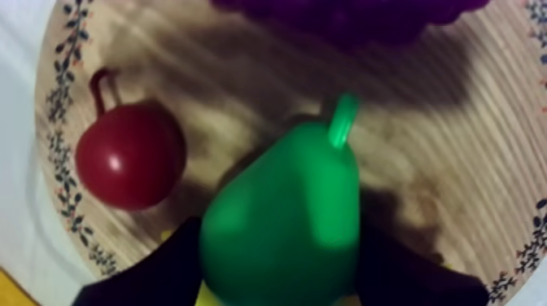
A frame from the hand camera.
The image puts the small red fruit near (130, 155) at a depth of five inches.
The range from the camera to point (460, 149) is five inches.
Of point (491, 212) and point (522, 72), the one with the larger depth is point (491, 212).
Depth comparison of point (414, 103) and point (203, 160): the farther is point (203, 160).
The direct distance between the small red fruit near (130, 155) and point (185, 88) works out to two inches.
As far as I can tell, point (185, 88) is six inches from the camera.
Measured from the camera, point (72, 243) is seven inches away.
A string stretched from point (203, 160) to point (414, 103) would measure four inches.
